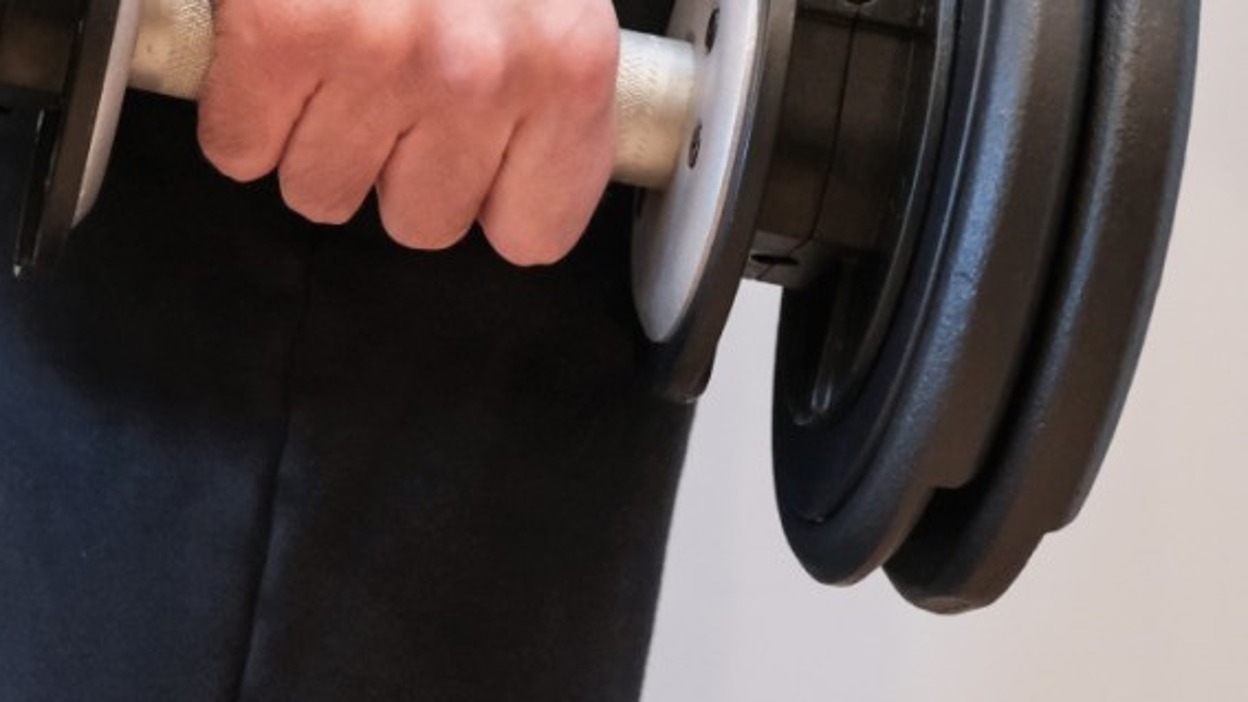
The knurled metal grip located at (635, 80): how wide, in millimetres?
My estimate is 38 millimetres.
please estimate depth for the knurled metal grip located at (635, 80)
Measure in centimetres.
Around 70.3 centimetres.
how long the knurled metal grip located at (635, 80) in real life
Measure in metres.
I'd guess 0.141 metres.
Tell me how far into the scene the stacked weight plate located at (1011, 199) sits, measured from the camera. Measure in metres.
0.628 metres from the camera.
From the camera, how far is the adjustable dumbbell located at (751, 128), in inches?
It's 26.1 inches away.
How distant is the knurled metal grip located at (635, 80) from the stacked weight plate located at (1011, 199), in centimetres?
11.1 centimetres
